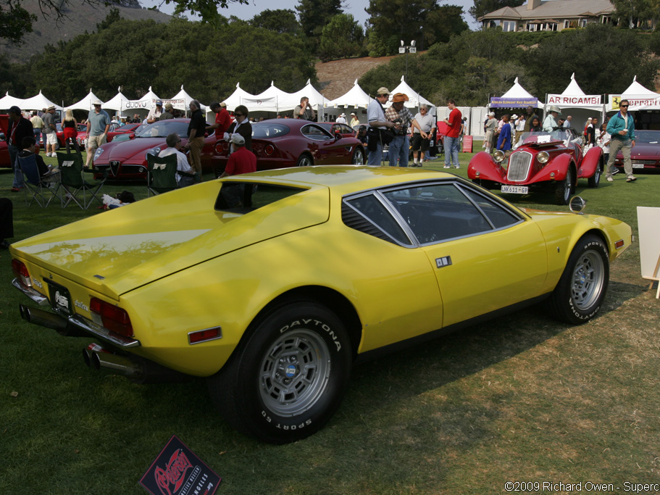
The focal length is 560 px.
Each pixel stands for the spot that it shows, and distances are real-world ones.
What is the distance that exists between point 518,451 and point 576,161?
995cm

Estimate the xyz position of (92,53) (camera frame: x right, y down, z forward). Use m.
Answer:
(-33.20, -27.12, 78.24)

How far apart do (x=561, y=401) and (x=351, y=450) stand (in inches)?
54.8

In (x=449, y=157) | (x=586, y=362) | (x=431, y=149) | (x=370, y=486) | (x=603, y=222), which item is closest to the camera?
(x=370, y=486)

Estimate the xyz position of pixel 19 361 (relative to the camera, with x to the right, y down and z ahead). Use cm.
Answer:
(-212, 78, 382)

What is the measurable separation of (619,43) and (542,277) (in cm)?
6929

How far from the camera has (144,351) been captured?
2.55 m

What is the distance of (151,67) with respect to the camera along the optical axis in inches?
3052

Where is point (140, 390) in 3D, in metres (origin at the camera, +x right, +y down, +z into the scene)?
(-1.18, 0.90, 3.50)

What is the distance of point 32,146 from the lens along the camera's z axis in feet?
32.6

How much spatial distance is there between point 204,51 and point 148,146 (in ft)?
202

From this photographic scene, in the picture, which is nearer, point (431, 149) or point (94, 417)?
point (94, 417)

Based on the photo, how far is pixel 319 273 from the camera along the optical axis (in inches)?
114

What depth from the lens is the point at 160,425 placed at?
3110mm

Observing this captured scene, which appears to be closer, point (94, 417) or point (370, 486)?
point (370, 486)

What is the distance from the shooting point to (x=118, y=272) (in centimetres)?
281

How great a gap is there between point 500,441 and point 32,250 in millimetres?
2896

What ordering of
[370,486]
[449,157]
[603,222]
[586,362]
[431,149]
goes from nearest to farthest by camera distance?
[370,486] < [586,362] < [603,222] < [449,157] < [431,149]

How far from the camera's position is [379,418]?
3.20m

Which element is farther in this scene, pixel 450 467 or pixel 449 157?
pixel 449 157

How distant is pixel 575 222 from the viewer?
4.43 metres

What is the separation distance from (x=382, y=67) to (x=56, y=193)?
6934 centimetres

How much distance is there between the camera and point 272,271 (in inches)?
109
